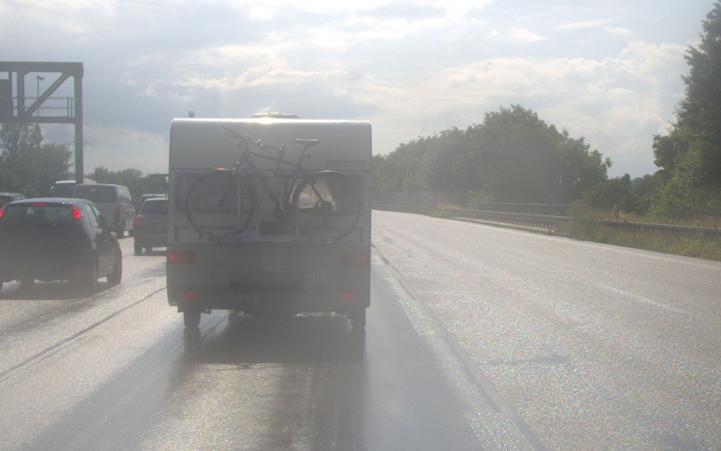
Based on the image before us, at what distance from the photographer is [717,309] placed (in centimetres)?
2086

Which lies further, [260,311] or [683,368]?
[260,311]

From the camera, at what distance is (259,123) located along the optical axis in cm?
1599

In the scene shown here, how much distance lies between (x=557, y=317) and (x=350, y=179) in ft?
16.4

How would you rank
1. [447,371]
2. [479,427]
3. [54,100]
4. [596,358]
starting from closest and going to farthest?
[479,427], [447,371], [596,358], [54,100]

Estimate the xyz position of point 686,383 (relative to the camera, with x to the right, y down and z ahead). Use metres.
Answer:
(2.73, 1.32, 12.77)

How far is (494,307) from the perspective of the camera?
21358mm

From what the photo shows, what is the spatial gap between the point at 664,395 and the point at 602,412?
128 centimetres

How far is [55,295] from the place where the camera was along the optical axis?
74.8ft

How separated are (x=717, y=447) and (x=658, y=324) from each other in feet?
30.8

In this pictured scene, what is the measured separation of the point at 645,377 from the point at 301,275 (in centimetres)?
421

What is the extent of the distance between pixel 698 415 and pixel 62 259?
44.8 feet

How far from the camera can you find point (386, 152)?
15900 mm

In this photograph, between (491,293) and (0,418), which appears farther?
(491,293)

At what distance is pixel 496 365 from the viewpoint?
13993 mm

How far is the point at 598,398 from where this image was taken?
451 inches

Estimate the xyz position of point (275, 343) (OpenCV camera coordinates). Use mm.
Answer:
(-881, 1213, 15836)

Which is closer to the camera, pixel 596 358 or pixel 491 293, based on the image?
pixel 596 358

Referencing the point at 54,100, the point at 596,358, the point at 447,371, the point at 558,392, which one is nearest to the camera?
the point at 558,392

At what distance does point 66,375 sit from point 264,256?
322 centimetres

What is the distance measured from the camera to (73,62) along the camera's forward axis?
74.0 meters

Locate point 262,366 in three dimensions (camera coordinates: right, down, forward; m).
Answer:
(-0.88, 1.26, 13.72)

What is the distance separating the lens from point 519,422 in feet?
34.1
